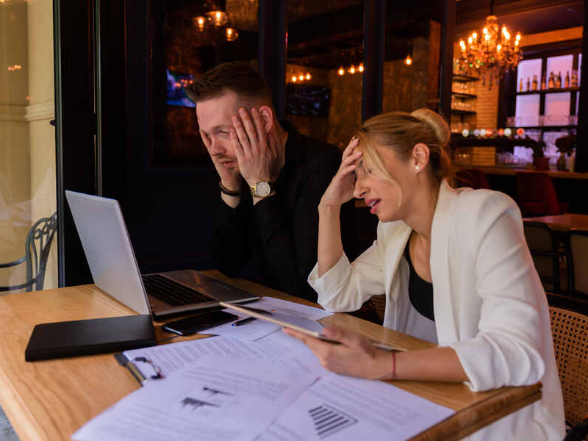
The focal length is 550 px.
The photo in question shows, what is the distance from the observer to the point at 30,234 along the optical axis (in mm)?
2441

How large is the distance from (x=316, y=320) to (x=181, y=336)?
33 cm

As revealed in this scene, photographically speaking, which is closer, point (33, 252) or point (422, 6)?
point (33, 252)

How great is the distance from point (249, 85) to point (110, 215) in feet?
2.71

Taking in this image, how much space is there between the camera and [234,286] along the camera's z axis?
165 centimetres

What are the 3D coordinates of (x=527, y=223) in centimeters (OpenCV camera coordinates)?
(134, 1, 311)

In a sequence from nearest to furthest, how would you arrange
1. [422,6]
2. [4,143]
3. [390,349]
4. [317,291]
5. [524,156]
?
[390,349] → [317,291] → [4,143] → [422,6] → [524,156]

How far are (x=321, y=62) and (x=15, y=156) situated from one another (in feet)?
6.02

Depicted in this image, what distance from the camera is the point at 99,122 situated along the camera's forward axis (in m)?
2.37

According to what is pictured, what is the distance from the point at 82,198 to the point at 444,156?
0.90 metres

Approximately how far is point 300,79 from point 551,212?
15.3 feet

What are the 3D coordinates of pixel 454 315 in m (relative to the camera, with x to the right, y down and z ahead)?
(0.37, 0.22, 1.24)

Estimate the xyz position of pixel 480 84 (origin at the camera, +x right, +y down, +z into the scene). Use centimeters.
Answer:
(377, -276, 1099)

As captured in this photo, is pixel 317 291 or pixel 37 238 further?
pixel 37 238

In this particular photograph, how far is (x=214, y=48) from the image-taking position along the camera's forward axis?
2765 millimetres

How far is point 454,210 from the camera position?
48.4 inches

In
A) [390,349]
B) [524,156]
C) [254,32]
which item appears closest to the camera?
[390,349]

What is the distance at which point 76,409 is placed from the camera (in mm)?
850

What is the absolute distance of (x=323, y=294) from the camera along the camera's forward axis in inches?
58.7

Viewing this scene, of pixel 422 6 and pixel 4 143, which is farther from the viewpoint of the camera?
pixel 422 6

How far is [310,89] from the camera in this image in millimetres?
3339

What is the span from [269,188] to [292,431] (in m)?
1.12

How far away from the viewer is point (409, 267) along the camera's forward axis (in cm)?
149
